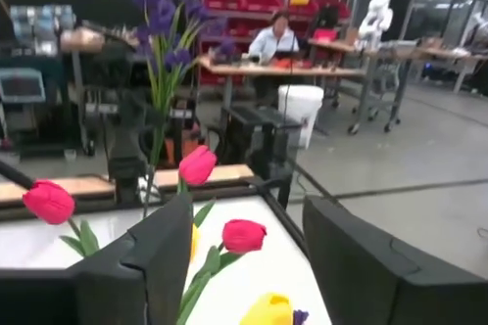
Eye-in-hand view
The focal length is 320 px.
### Seen from the camera, does reaching the pink-red tulip seen at (47,199) from its left put the hand between the yellow tulip seen at (269,311) and the pink-red tulip seen at (47,199)?
no

### At a constant speed, which of the pink-red tulip seen at (47,199) or the yellow tulip seen at (269,311) would the camera reach sooner if heading straight for it?
the yellow tulip

### If the pink-red tulip seen at (47,199) and the yellow tulip seen at (269,311) were slid sideways until both sat on one line of sight from the camera, which would be hidden behind the other, the yellow tulip seen at (269,311) or the pink-red tulip seen at (47,199)?
the pink-red tulip

### To stop the pink tulip seen at (197,163) from being pushed sideways into the pink-red tulip seen at (47,199), which side of the pink tulip seen at (197,163) should a stopper go on, left or right, as the camera sees it?
left

### Ranked by vertical place in the image, with rank 1 nearest the top edge, which of the pink-red tulip seen at (47,199) or the yellow tulip seen at (269,311) has the higher-numbered rank?
the yellow tulip

